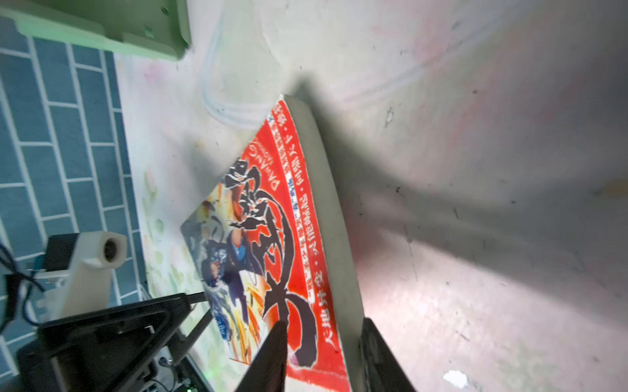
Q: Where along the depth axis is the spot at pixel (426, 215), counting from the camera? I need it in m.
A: Depth: 0.113 m.
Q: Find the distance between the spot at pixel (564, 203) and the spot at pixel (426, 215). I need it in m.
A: Straight line: 0.048 m.
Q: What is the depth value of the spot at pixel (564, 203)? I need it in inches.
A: The camera is 3.3 in from the spot at pixel (564, 203).
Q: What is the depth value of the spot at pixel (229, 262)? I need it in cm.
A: Approximately 19.2 cm.
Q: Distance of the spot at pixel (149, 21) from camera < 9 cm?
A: no
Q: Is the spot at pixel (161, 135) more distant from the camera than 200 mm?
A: yes
